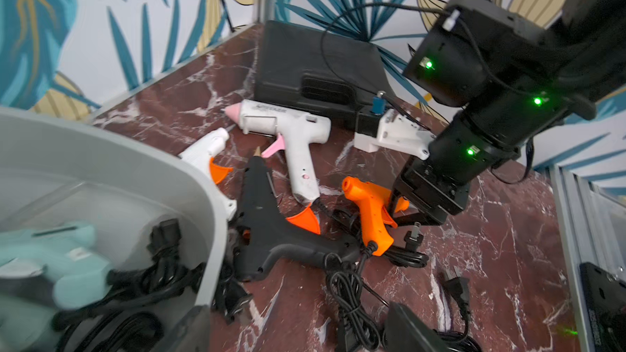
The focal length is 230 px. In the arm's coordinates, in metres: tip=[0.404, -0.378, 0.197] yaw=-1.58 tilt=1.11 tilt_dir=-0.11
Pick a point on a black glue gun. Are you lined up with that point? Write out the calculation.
Black glue gun: pixel (265, 225)
Where the gripper would land, going straight down: (264, 343)
Gap right in the image ~ -0.010 m
Gap up in the image ~ 0.102 m
Image right, in the arm's axes = (cos(yaw), sin(yaw)) = (cos(-1.58), sin(-1.58)) = (-0.009, -1.000)
Image up, in the arm's axes = (-sin(yaw), cos(yaw)) = (1.000, -0.009)
Move = gap right * image right + gap up * image up = -0.010 * (-0.009, -1.000) + 0.102 * (1.000, -0.009) = (0.102, 0.009) m
Target = tip + move = (0.404, -0.378) + (0.102, 0.009) = (0.506, -0.369) m
Length of the move = sqrt(0.102**2 + 0.009**2) = 0.102 m
Lined up (within 0.02 m)? 0.102 >= 0.02, so no
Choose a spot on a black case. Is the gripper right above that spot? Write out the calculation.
Black case: pixel (307, 63)
Where the gripper would land, going straight down: (264, 343)
Gap right in the image ~ 0.038 m
Gap up in the image ~ 0.364 m
Image right, in the arm's axes = (cos(yaw), sin(yaw)) = (cos(-1.58), sin(-1.58)) = (-0.009, -1.000)
Image up, in the arm's axes = (-sin(yaw), cos(yaw)) = (1.000, -0.009)
Move = gap right * image right + gap up * image up = 0.038 * (-0.009, -1.000) + 0.364 * (1.000, -0.009) = (0.364, -0.041) m
Target = tip + move = (0.404, -0.378) + (0.364, -0.041) = (0.768, -0.419) m
Length of the move = sqrt(0.364**2 + (-0.041)**2) = 0.366 m
Lined up (within 0.02 m)? 0.366 >= 0.02, so no
